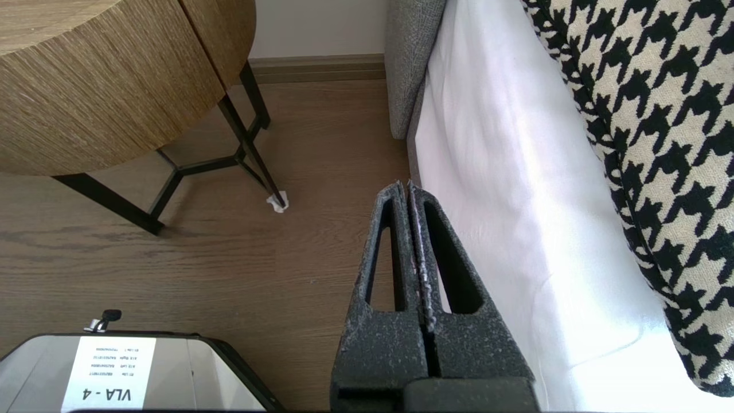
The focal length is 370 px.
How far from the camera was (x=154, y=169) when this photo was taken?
93.1 centimetres

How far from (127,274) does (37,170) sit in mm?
542

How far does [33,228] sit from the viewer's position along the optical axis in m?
0.89

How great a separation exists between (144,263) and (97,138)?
0.57 metres

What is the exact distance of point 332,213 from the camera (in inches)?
34.83

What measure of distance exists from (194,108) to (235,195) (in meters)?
0.48

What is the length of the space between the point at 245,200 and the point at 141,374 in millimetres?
446

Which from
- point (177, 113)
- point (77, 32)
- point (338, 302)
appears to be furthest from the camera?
point (338, 302)

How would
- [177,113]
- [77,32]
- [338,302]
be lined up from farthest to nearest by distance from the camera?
1. [338,302]
2. [177,113]
3. [77,32]

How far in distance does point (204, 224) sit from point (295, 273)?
255 mm

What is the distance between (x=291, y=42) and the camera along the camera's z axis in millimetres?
978

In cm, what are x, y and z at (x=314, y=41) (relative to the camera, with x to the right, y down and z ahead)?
(-15.0, -44.5, 97.9)

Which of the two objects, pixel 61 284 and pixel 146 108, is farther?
pixel 61 284

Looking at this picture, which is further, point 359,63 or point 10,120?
point 359,63

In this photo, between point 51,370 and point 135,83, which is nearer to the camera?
point 135,83

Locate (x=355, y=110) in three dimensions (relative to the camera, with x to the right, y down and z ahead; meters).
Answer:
(-0.041, -0.266, 0.999)

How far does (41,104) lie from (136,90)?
7.6cm

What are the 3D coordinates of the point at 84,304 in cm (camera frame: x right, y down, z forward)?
(-65.2, 21.7, 83.1)

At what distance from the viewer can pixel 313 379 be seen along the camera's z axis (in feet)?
2.54

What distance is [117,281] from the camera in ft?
2.77

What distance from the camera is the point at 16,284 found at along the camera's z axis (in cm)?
85.1

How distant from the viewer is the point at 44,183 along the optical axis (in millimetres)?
923

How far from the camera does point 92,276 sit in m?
0.85
